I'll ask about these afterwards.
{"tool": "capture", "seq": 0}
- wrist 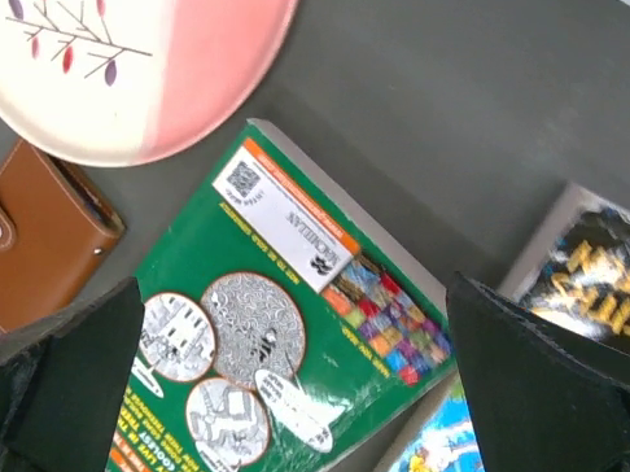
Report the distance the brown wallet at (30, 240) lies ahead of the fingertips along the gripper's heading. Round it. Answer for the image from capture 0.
Roughly 9 cm ahead of the tips.
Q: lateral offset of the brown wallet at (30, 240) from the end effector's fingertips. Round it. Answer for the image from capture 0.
15 cm left to line up with the brown wallet at (30, 240).
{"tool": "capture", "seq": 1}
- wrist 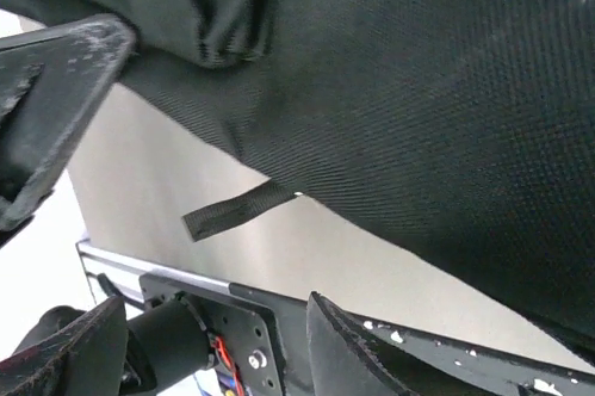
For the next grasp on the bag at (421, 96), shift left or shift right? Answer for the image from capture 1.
right
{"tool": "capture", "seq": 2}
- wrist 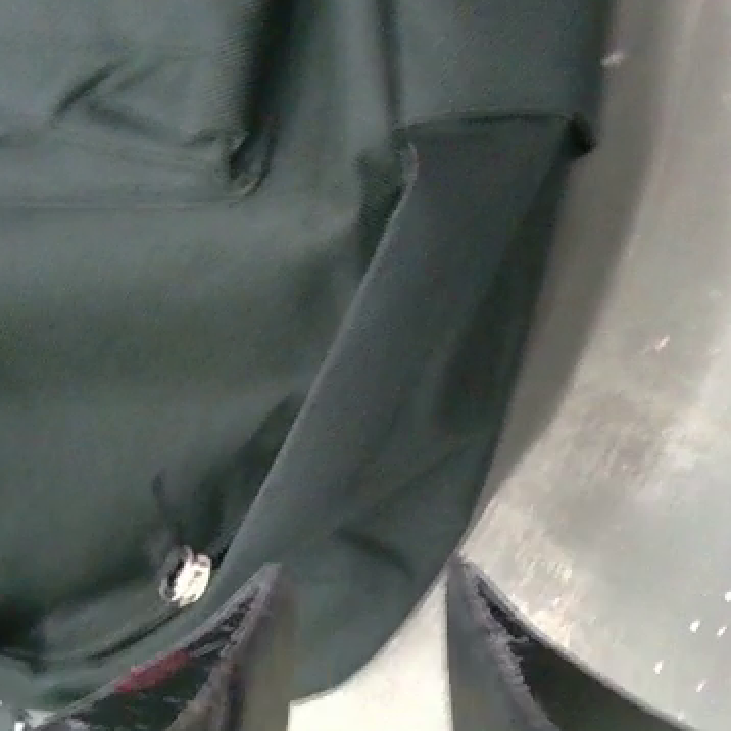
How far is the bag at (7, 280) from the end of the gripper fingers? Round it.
Something like 15 cm.
